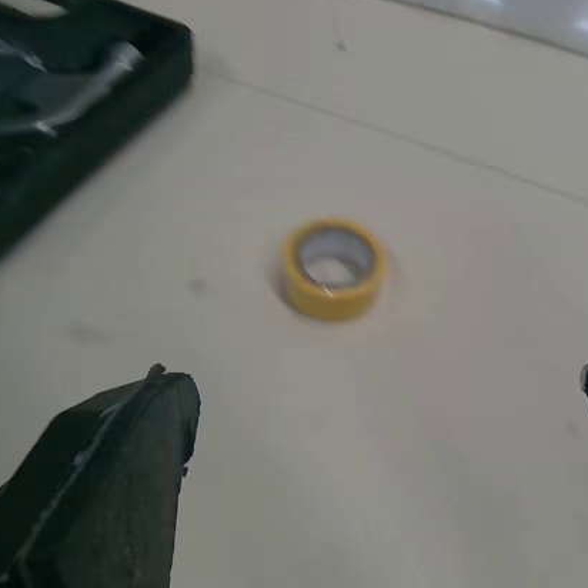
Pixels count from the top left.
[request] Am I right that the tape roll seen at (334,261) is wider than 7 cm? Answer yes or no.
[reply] No.
